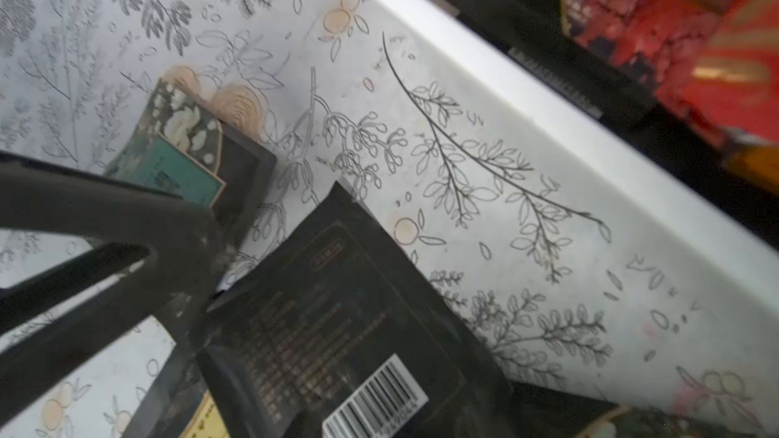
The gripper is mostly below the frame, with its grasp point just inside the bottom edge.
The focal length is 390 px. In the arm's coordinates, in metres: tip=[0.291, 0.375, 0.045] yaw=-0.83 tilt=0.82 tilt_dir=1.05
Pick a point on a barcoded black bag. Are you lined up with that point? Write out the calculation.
Barcoded black bag: pixel (331, 333)
Spot straight below the gripper: (412, 418)
Error right in the image ≈ -0.027 m
Error up in the image ≈ 0.022 m
Image right, in the arm's axes = (cos(yaw), sin(yaw)) = (cos(-0.83), sin(-0.83)) = (0.675, -0.738)
Image up, in the arm's axes = (-sin(yaw), cos(yaw)) = (0.738, 0.675)
Move = error right × image right + error up × image up = -0.027 × (0.675, -0.738) + 0.022 × (0.738, 0.675) = (-0.002, 0.035) m
New position = tip + move = (0.291, 0.375) + (-0.002, 0.035) = (0.289, 0.410) m
Length of the move = √((-0.002)² + 0.035²) = 0.035 m
Lined up (within 0.02 m)? 0.035 ≥ 0.02, so no
